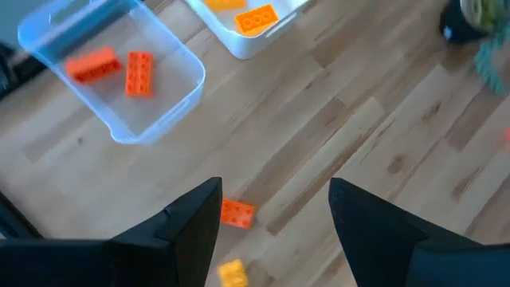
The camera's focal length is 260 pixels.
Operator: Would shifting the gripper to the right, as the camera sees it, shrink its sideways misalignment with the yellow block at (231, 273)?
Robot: no
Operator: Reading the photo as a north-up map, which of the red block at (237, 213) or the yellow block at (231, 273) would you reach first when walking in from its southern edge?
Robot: the yellow block
